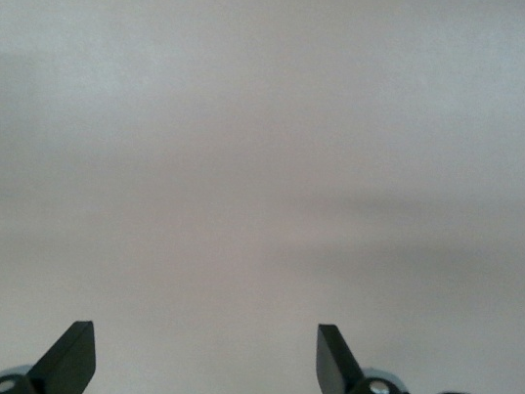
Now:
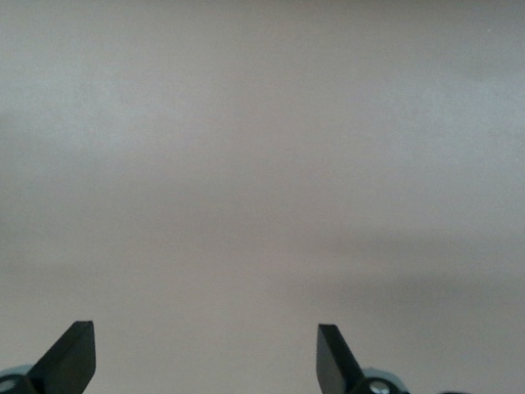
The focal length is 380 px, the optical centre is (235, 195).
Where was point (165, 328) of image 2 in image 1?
[200, 276]
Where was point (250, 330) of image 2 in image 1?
[285, 280]
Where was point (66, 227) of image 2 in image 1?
[98, 175]
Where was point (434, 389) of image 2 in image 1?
[466, 338]
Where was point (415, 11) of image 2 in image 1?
out of view
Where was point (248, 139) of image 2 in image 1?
[289, 82]
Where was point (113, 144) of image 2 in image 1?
[146, 87]
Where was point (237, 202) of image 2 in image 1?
[275, 150]
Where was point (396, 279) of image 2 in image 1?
[436, 230]
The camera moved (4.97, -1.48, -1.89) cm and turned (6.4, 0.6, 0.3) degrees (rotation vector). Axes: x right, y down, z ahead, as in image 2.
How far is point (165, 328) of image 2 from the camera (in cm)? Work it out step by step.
Match in image 1: (200, 276)
Lens distortion: small
With the camera's turn undone = (200, 276) rotated by (-6.4, -0.6, -0.3) degrees = (195, 322)
Parallax in x = 195 - 165 = 30 px
Pixels from centre = 195 - 235 = -40 px
Depth = (focal length * move right - pixels from centre * move ahead) / parallax = (380 * 4.97 - (-40) * (-1.89)) / 30 = (1888.6 - 75.6) / 30 = 1813 / 30 = 60.4 cm
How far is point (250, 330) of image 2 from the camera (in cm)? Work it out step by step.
Match in image 1: (285, 280)
Lens distortion: small
With the camera's turn undone = (285, 280) rotated by (-6.4, -0.6, -0.3) degrees = (283, 325)
Parallax in x = 283 - 250 = 33 px
Pixels from centre = 283 - 235 = 48 px
Depth = (focal length * move right - pixels from centre * move ahead) / parallax = (380 * 4.97 - 48 * (-1.89)) / 33 = (1888.6 - (-90.72)) / 33 = 1979.32 / 33 = 60.0 cm
